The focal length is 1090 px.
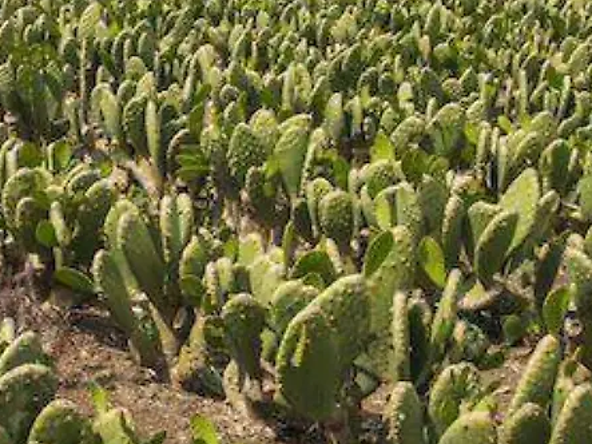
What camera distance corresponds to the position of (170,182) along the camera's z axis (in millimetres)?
6100

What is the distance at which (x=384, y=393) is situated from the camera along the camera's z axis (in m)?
4.47

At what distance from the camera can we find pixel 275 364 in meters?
3.69

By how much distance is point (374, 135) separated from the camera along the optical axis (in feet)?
22.3

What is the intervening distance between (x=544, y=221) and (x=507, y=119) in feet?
7.86

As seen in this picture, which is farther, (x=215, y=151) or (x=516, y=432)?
(x=215, y=151)

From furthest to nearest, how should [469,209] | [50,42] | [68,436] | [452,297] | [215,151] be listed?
[50,42]
[215,151]
[469,209]
[452,297]
[68,436]

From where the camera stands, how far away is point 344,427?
12.2ft

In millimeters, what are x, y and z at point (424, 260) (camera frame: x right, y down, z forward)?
(518, 154, 4538)

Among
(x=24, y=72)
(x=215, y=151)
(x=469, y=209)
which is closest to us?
(x=469, y=209)

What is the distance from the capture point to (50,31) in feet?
28.5

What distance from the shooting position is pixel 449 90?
7.49 metres

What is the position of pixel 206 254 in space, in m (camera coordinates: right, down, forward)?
(-0.35, 0.13, 4.17)

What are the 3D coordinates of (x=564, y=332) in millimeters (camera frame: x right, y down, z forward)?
(1145, 472, 4852)

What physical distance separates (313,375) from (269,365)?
21.2 inches

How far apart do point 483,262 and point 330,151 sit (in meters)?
1.33

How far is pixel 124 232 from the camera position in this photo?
4.18 metres

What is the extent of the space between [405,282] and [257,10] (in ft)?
20.9

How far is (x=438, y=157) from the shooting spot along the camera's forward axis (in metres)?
5.59

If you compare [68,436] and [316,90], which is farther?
[316,90]

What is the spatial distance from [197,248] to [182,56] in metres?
3.97

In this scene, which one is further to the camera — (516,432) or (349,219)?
(349,219)

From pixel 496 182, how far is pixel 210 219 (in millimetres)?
1538
